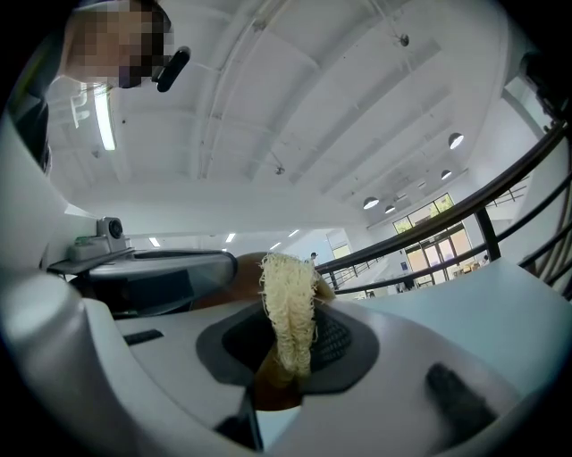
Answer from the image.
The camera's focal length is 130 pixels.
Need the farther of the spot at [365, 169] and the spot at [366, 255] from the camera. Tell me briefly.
The more distant is the spot at [365, 169].
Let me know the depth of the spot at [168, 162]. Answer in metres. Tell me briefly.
1.93 m or so.
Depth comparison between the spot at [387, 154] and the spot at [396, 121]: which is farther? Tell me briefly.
The spot at [387, 154] is farther.
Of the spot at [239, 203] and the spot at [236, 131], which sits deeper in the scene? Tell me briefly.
The more distant is the spot at [239, 203].
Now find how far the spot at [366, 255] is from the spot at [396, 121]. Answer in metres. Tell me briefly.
Roughly 4.34 m.
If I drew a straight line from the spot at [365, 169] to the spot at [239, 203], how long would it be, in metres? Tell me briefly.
My estimate is 4.27 m.
